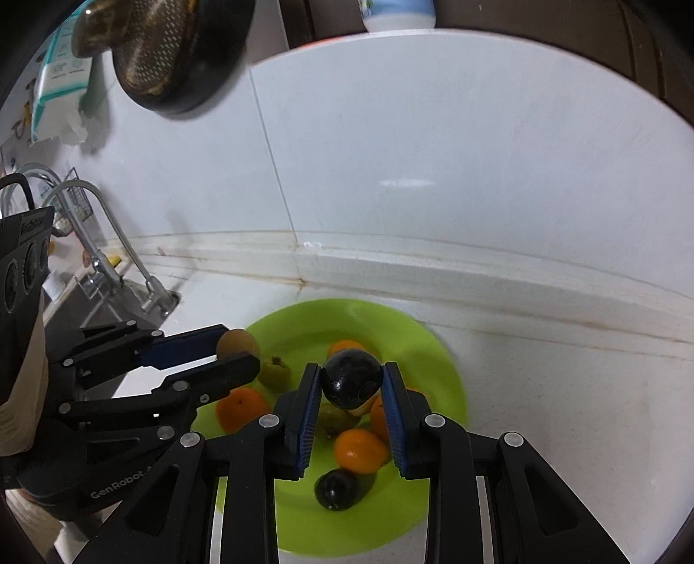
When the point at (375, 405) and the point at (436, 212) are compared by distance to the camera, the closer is the point at (375, 405).
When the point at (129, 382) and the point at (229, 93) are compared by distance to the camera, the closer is the point at (229, 93).
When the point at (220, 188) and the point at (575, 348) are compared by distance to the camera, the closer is the point at (575, 348).
